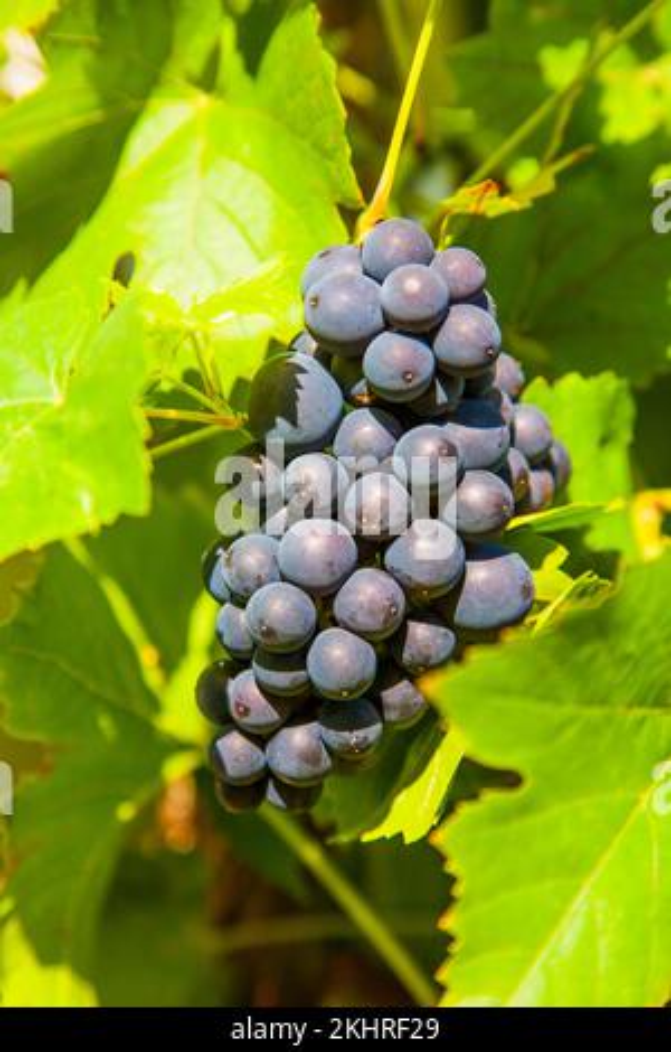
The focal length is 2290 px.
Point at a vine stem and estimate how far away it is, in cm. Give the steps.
Position in the image: (354, 905)
Endpoints: (269, 806), (435, 1001)
Apparent size = sqrt((435 - 269)**2 + (1001 - 806)**2) = 256 px
Real size ~ 6.6 cm
Distance from the camera = focal length * real size / apparent size = 2290 * 6.6 / 256 = 59.0 cm
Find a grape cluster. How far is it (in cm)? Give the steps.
Position in the image: (363, 515)
Endpoints: (282, 806), (452, 247)
Apparent size = sqrt((452 - 282)**2 + (806 - 247)**2) = 584 px
Real size ~ 11.3 cm
Distance from the camera = focal length * real size / apparent size = 2290 * 11.3 / 584 = 44.3 cm
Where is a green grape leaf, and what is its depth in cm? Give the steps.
Position in the image: (593, 448)
Endpoints: (578, 374), (613, 547)
Apparent size = sqrt((613 - 578)**2 + (547 - 374)**2) = 177 px
Real size ~ 4.0 cm
Distance from the camera = focal length * real size / apparent size = 2290 * 4.0 / 177 = 51.8 cm
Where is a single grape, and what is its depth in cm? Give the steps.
Position in the image: (294, 404)
Endpoints: (273, 359), (316, 448)
Apparent size = sqrt((316 - 273)**2 + (448 - 359)**2) = 99 px
Real size ~ 1.9 cm
Distance from the camera = focal length * real size / apparent size = 2290 * 1.9 / 99 = 43.9 cm
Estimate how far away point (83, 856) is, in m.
0.58
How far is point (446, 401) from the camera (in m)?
0.45
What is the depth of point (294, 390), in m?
0.44
